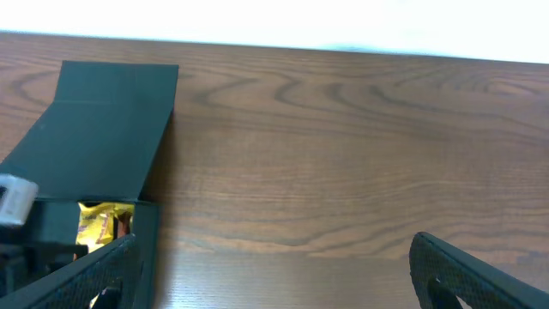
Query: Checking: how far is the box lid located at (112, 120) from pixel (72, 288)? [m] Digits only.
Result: 0.430
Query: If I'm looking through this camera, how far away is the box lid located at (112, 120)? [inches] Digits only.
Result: 17.2
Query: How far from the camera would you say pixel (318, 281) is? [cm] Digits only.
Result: 41.0
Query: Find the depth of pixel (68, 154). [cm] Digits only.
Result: 38.8
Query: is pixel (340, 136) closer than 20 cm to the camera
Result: no
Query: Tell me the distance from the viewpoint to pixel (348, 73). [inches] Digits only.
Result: 19.5
